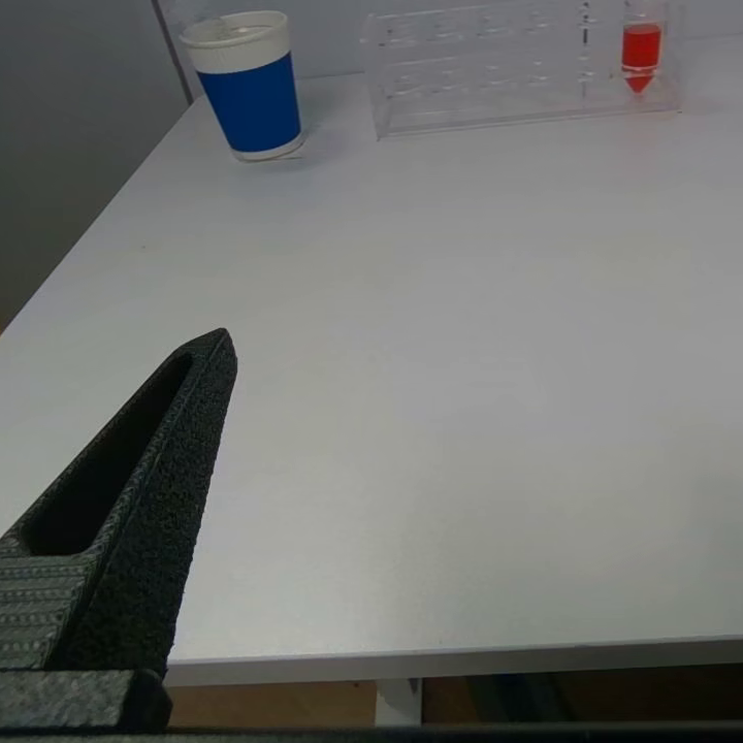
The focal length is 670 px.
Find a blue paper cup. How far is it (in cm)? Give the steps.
Location: (236, 44)
Edge pixels: (206, 92), (293, 80)
Size in the image = sqrt((293 - 206)**2 + (92 - 80)**2) = 88 px
Actual size ~ 6.4 cm
Depth = focal length * actual size / size in the image = 670 * 6.4 / 88 = 48.7 cm
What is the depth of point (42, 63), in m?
0.716
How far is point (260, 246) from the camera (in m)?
0.419
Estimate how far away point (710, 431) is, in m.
0.268
